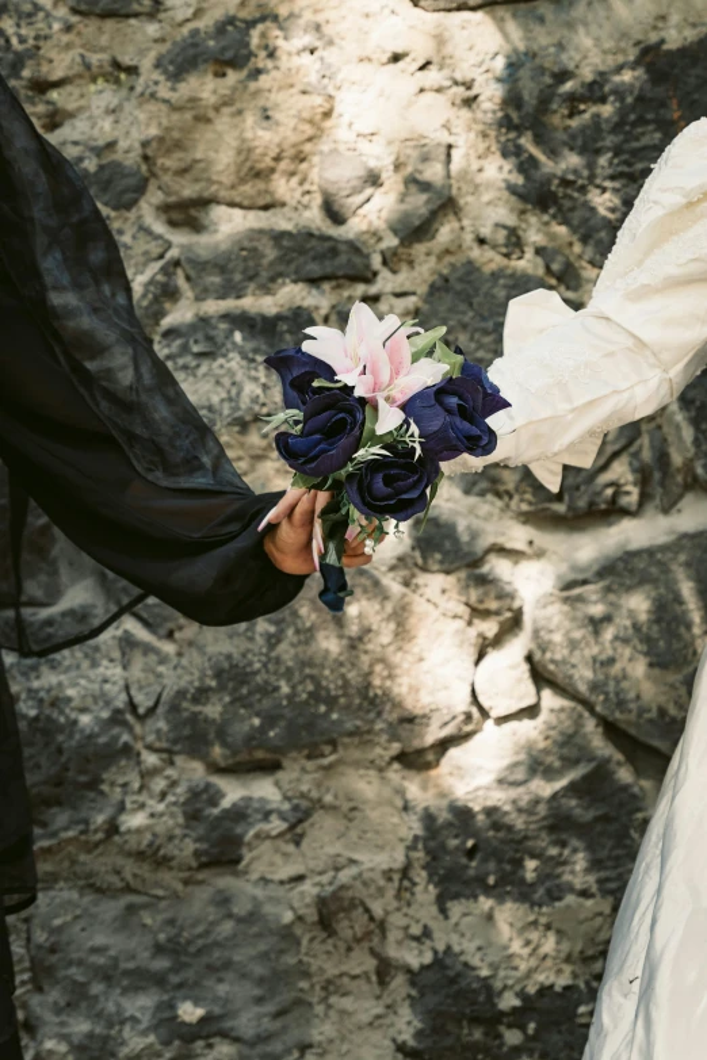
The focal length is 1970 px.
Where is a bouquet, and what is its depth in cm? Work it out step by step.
Location: (377, 427)
Edges: (320, 597), (415, 321)
Apparent size = sqrt((415 - 320)**2 + (597 - 321)**2) = 292 px
Real size ~ 23.0 cm
Distance = focal length * real size / apparent size = 1970 * 23.0 / 292 = 155.2 cm
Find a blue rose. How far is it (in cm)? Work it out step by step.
Location: (457, 414)
Edges: (423, 448), (490, 381)
Apparent size = sqrt((490 - 423)**2 + (448 - 381)**2) = 95 px
Real size ~ 7.5 cm
Distance = focal length * real size / apparent size = 1970 * 7.5 / 95 = 155.5 cm
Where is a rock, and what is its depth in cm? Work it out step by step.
Location: (313, 688)
Edges: (148, 718), (476, 650)
Apparent size = sqrt((476 - 148)**2 + (718 - 650)**2) = 335 px
Real size ~ 36.1 cm
Distance = focal length * real size / apparent size = 1970 * 36.1 / 335 = 212.3 cm
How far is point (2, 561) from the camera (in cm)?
187.8
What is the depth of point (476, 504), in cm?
213.8
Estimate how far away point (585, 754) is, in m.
2.125
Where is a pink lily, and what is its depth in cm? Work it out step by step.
Location: (375, 362)
Edges: (306, 328), (416, 393)
Apparent size = sqrt((416 - 306)**2 + (393 - 328)**2) = 128 px
Real size ~ 10.1 cm
Distance = focal length * real size / apparent size = 1970 * 10.1 / 128 = 155.4 cm
